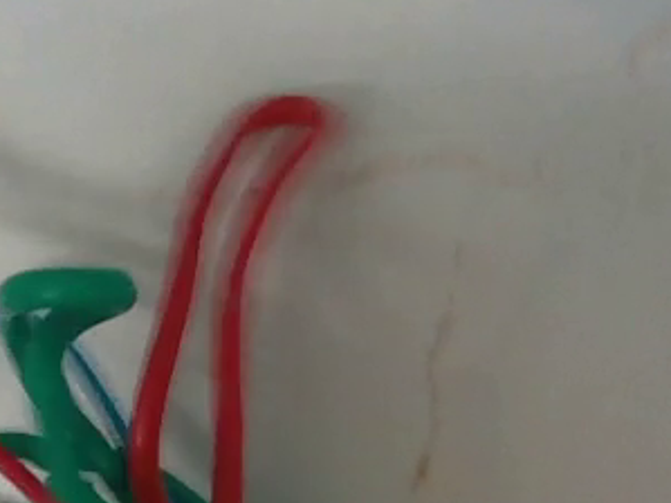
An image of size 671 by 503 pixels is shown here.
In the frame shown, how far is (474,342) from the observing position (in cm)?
10.0

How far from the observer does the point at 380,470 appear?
101 millimetres

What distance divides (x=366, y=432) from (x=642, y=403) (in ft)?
0.101

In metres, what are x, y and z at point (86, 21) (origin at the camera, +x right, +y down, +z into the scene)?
(-0.027, -0.025, 0.096)

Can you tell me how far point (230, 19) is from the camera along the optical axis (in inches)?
3.82

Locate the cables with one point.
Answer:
(61,416)

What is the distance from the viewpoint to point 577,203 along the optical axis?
0.328 ft

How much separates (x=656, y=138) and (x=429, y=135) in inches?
0.95

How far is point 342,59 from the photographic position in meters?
0.098

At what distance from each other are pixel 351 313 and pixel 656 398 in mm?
35

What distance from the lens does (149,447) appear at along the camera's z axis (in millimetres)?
85

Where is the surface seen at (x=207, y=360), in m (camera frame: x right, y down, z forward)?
(-0.015, 0.012, 0.099)

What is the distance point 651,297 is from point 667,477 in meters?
0.021

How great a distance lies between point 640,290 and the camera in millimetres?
101

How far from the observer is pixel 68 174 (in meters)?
0.097
